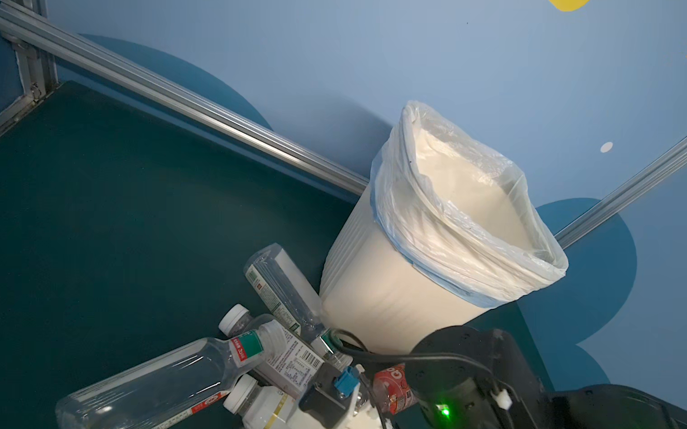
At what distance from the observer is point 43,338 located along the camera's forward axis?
0.32 metres

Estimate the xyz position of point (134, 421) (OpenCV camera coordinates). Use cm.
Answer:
(-18.3, 16.9, 25.5)

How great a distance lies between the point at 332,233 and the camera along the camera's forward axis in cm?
64.0

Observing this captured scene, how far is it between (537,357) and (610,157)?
1.601ft

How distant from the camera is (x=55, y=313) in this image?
1.111 feet

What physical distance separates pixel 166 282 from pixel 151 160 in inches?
8.68

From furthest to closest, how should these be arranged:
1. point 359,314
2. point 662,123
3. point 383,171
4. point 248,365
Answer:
point 662,123, point 359,314, point 383,171, point 248,365

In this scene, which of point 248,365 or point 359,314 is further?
point 359,314

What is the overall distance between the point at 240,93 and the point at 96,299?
1.274 feet

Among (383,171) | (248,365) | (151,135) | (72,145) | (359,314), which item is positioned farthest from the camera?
(151,135)

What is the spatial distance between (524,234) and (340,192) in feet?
1.38

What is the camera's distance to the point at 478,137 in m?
0.66

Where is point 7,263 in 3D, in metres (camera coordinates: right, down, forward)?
(-0.368, 0.052, 0.351)

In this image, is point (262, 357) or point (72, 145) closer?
point (262, 357)

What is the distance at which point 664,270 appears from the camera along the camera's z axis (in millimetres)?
632

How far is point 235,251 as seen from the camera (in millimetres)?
497

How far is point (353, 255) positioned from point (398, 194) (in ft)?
0.40

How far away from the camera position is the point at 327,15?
1.707 ft

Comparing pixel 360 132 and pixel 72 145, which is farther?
pixel 360 132

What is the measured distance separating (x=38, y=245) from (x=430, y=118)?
20.17 inches

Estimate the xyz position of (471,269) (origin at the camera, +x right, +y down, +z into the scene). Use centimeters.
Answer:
(14.2, 5.8, 32.2)

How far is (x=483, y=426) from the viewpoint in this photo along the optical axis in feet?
0.26

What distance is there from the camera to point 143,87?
0.54 metres
